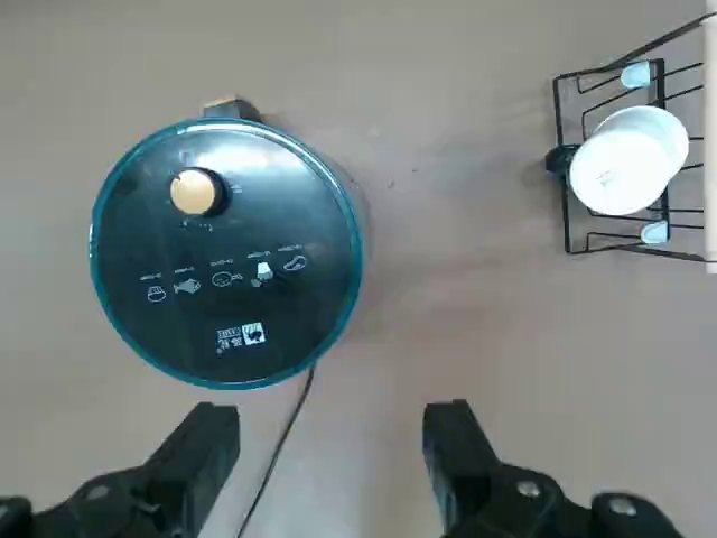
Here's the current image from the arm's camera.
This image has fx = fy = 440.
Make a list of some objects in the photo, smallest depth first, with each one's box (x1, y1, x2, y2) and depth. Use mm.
- white cup: [569, 106, 689, 215]; 413 mm
- black wire rack: [546, 13, 717, 262]; 570 mm

